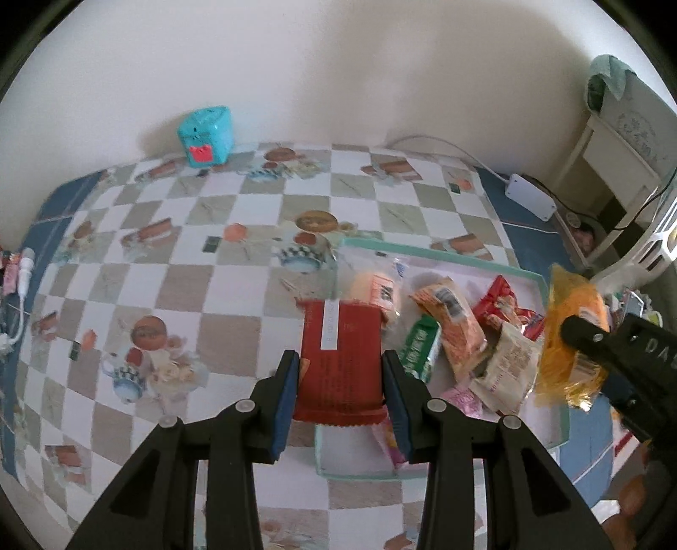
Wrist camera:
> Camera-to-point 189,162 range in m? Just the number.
0.362
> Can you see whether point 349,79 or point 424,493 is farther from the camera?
point 349,79
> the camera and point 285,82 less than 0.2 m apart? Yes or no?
No.
